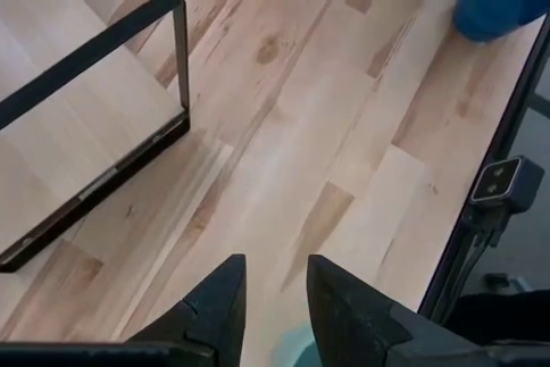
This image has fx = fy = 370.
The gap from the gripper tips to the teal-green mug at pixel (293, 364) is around 152 mm.
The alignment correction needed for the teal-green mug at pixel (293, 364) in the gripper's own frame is 19 mm to the right and 120 mm down.
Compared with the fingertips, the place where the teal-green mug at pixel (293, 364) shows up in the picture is lower.
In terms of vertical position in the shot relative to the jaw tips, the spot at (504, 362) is further down.
